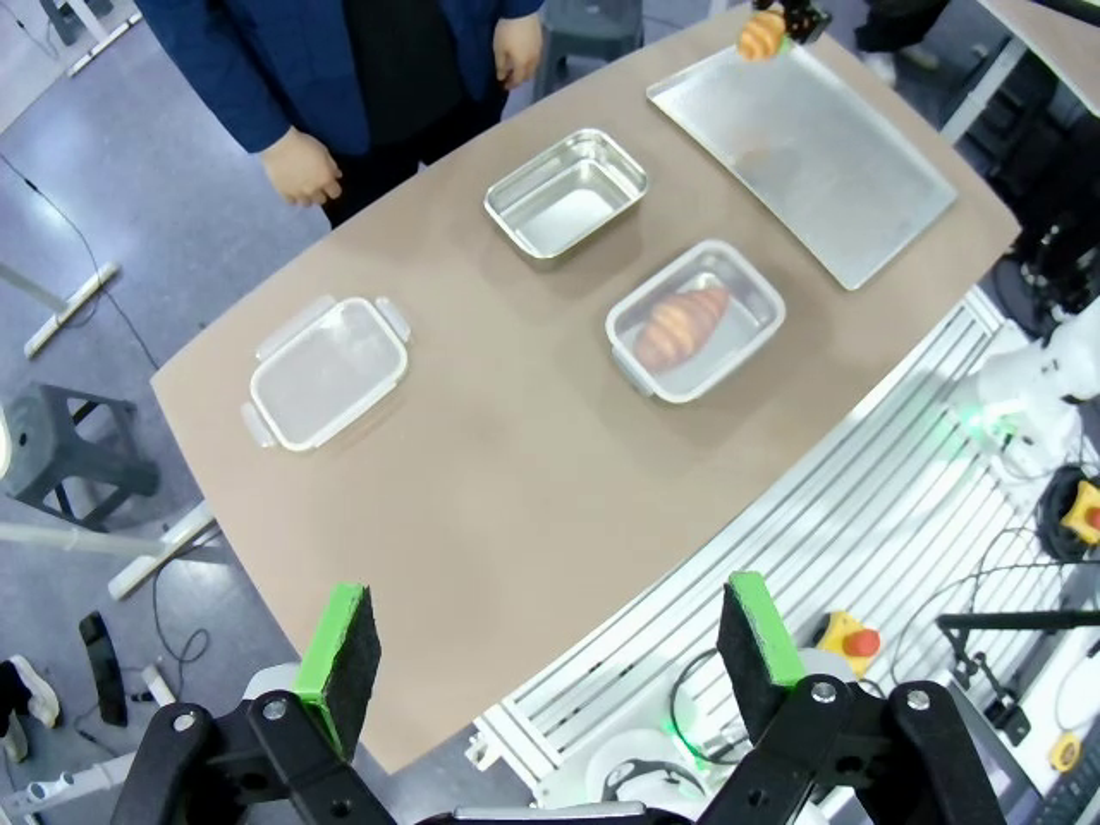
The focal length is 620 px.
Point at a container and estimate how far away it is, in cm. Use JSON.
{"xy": [753, 313], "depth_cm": 71.7}
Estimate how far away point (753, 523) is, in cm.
80.7
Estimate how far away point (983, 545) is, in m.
0.79
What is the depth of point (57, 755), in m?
1.38
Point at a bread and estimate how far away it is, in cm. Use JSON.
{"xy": [765, 30], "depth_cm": 63.6}
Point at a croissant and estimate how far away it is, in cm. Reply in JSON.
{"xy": [681, 325], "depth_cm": 71.9}
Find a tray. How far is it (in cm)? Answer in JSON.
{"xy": [800, 138], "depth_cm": 79.9}
